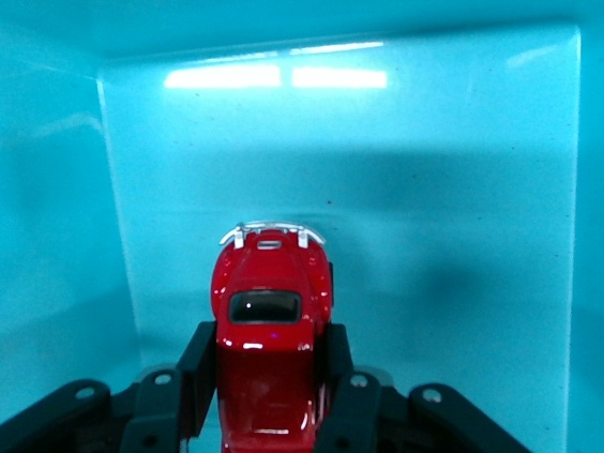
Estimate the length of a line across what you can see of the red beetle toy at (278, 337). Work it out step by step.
Real size: about 3.4 cm
Endpoints: (216, 337), (321, 337)
Size in the image = 321 - 216 = 105 px
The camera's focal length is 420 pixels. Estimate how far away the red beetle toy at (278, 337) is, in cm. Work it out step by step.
Depth = focal length * real size / size in the image = 420 * 3.4 / 105 = 13.6 cm
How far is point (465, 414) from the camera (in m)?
0.100
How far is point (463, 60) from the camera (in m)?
0.182
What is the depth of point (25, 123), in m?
0.153
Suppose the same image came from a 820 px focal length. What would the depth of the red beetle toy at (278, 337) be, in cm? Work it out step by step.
Depth = focal length * real size / size in the image = 820 * 3.4 / 105 = 26.6 cm
